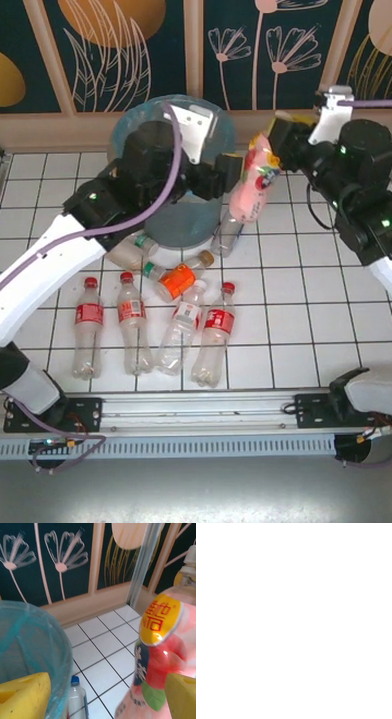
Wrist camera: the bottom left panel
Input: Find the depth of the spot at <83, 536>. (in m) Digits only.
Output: 0.509
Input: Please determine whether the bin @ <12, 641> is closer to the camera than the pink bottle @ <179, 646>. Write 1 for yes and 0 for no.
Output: 0
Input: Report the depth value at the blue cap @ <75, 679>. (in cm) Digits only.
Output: 47.7
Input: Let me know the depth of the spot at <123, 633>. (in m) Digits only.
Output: 0.686
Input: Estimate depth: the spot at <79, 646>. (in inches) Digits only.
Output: 24.2
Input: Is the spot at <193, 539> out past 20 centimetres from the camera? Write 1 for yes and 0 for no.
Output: 1
